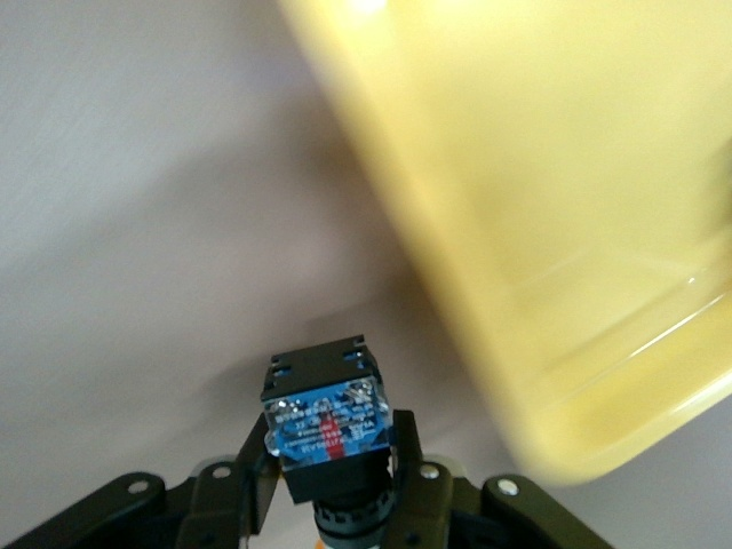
The estimated distance from the black-bodied yellow button located at [326, 422] to point [698, 302] is 20.9 cm.
Relative to the camera, the black-bodied yellow button located at [326, 422] sits at a depth of 12.5 cm.
The tray located at [550, 230] has a depth from the camera of 19.6 cm.
